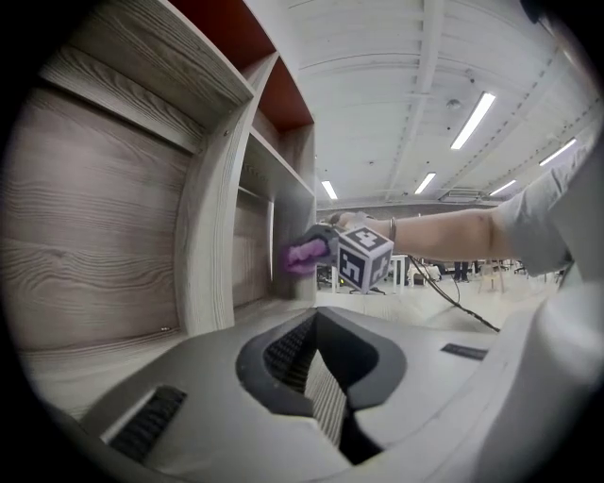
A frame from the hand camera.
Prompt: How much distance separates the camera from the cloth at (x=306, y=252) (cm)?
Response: 30.3 cm.

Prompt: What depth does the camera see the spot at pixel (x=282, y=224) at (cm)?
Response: 40.5 cm.

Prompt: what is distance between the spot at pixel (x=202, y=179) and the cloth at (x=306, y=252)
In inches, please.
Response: 9.0 in.

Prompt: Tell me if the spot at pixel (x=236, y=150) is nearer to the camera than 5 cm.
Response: No.

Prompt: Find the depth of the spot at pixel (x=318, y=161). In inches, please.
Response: 126.6 in.

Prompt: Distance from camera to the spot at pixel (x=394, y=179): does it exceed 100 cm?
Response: Yes.

